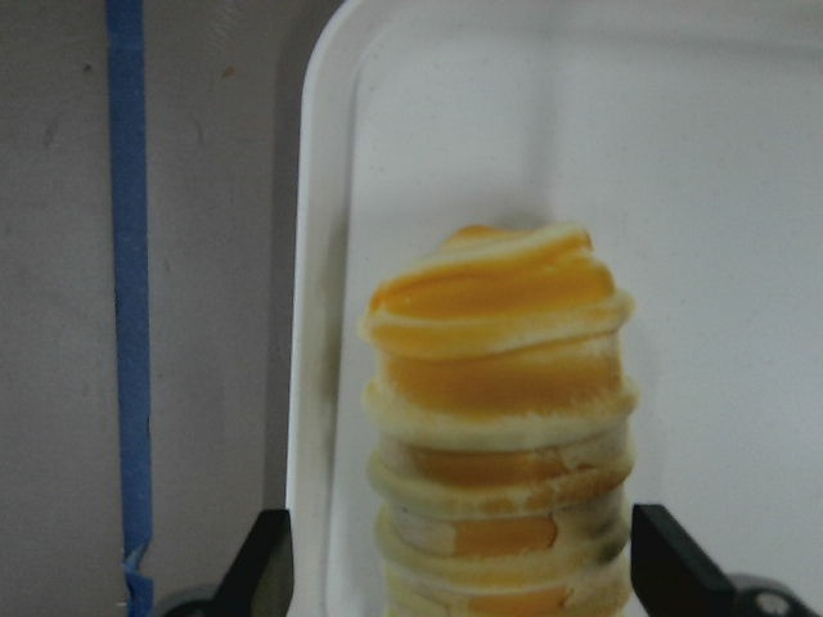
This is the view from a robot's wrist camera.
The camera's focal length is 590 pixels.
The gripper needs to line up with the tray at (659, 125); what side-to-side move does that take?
49 millimeters right.
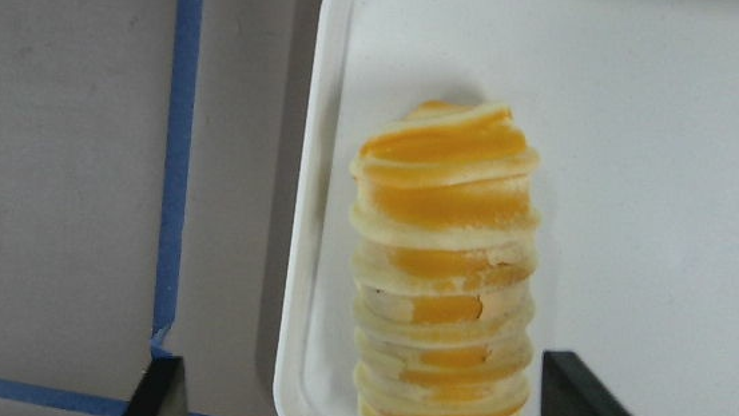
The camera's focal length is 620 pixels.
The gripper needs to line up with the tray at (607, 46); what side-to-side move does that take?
94 millimeters right.
